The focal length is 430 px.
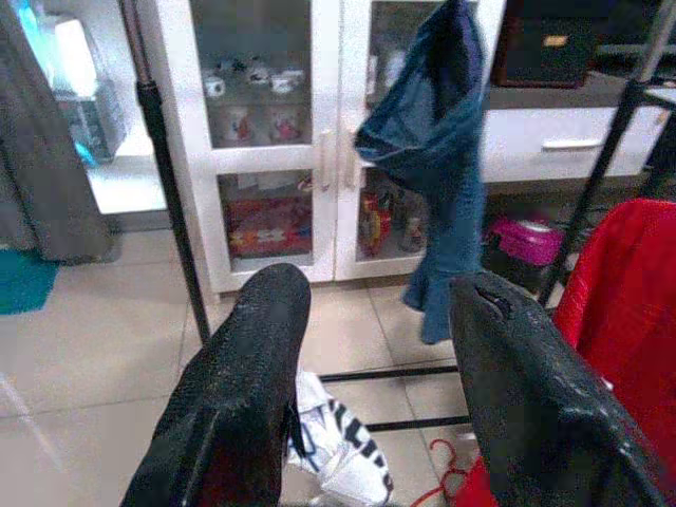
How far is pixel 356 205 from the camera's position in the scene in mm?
1083

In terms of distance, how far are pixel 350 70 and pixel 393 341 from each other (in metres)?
0.639

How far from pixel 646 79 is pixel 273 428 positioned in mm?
774

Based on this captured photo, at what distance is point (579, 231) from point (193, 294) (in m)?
0.695

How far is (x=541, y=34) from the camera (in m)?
0.995

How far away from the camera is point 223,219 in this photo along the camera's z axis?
40.41 inches

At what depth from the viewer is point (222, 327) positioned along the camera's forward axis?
0.244 feet

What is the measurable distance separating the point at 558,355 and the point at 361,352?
1.005 m

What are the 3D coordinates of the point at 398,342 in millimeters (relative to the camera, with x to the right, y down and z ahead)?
(138, 222, 1070)

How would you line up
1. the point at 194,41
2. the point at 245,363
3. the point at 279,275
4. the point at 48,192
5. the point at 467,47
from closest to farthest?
the point at 245,363 → the point at 279,275 → the point at 467,47 → the point at 194,41 → the point at 48,192

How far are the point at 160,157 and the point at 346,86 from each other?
48.1 centimetres

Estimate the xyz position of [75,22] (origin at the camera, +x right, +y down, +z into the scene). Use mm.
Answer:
(-660, -570, 1042)

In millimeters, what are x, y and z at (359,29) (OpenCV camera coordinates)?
(32, -448, 846)

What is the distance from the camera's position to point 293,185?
1.067 m

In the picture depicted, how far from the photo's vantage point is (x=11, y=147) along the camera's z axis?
1007 mm

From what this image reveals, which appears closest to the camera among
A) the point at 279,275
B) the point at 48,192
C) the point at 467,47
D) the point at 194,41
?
the point at 279,275

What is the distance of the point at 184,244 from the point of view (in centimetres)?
66.2

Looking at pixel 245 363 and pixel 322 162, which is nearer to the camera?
pixel 245 363

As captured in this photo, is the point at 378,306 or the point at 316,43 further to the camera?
the point at 378,306

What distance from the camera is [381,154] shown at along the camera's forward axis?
626mm

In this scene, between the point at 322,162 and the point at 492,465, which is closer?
the point at 492,465

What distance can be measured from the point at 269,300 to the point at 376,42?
0.968m

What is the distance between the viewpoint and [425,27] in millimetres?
564
